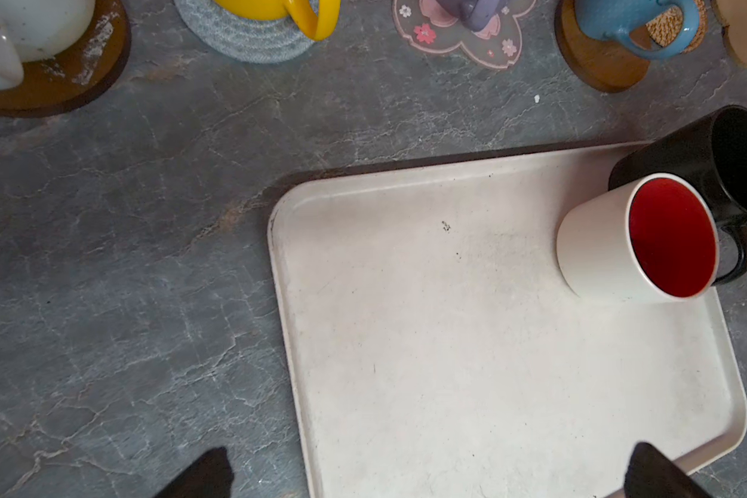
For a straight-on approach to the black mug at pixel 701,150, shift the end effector 19.7 cm to the right and 1.0 cm up.
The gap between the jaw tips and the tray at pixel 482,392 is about 21.5 cm.
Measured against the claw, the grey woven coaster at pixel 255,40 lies left.
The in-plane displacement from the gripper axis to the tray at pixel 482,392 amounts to 4.0 cm to the right and 14.2 cm down.
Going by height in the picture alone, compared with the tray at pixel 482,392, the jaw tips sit lower.
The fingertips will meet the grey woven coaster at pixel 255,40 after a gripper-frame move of 12.1 cm to the left, 7.6 cm up and 25.0 cm forward.
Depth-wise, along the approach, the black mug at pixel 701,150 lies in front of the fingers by 22.3 cm.
